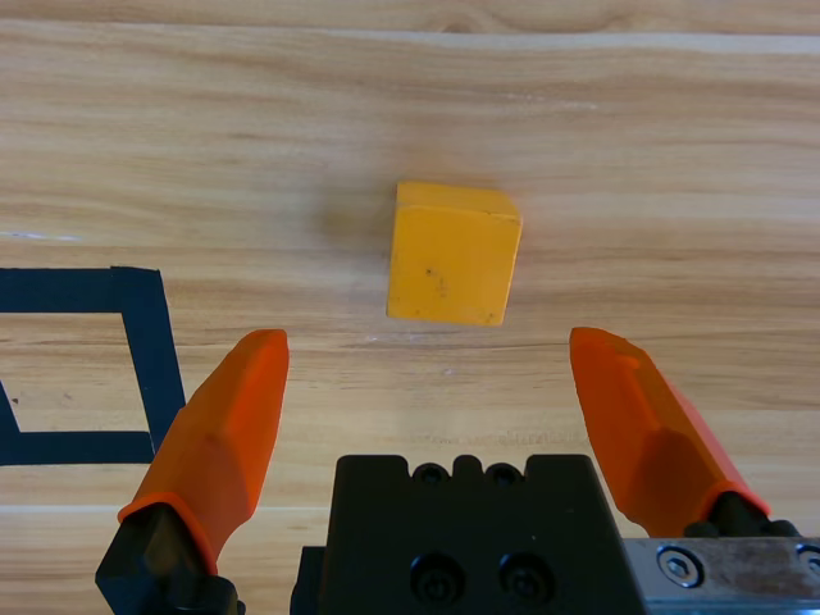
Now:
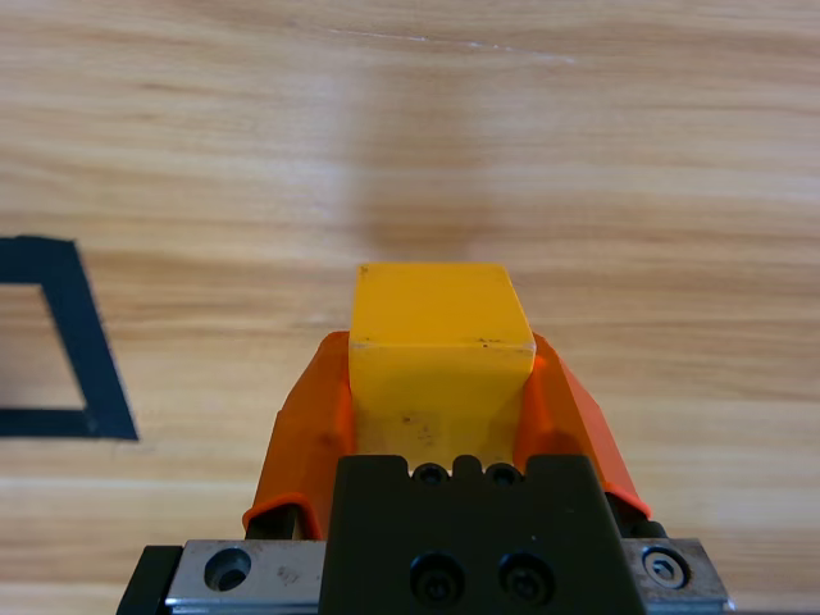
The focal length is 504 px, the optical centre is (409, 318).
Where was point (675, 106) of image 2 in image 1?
[683, 142]
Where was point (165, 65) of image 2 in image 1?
[253, 118]
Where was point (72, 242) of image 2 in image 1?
[158, 272]
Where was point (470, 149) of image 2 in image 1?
[509, 182]
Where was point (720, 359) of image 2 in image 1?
[740, 370]
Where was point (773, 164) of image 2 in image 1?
[771, 189]
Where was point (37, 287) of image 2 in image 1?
[118, 315]
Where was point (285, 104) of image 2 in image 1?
[351, 148]
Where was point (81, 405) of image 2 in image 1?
[146, 428]
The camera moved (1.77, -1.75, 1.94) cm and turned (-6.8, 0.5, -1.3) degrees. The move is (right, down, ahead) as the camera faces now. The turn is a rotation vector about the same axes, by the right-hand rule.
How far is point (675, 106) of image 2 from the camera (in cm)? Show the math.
Match in image 1: (683, 142)
Lens distortion: small
Corrected for the turn = (683, 142) rotated by (6.8, -0.5, 1.3) degrees = (696, 79)
Parallax in y = 79 − 106 = -27 px
Pixels from centre = 79 − 318 = -239 px
Depth = (focal length × move down − pixels from centre × move ahead) ÷ parallax = (504 × (-1.75) − (-239) × 1.94) ÷ (-27) = (-882 − (-463.66)) ÷ (-27) = -418.34 ÷ (-27) = 15.5 cm
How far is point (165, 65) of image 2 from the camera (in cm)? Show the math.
Match in image 1: (253, 118)
Lens distortion: small
Corrected for the turn = (253, 118) rotated by (6.8, -0.5, 1.3) degrees = (245, 40)
Parallax in x = 245 − 165 = 80 px
Pixels from centre = 245 − 409 = -164 px
Depth = (focal length × move right − pixels from centre × move ahead) ÷ parallax = (504 × 1.77 − (-164) × 1.94) ÷ 80 = (892.08 − (-318.16)) ÷ 80 = 1210.24 ÷ 80 = 15.1 cm
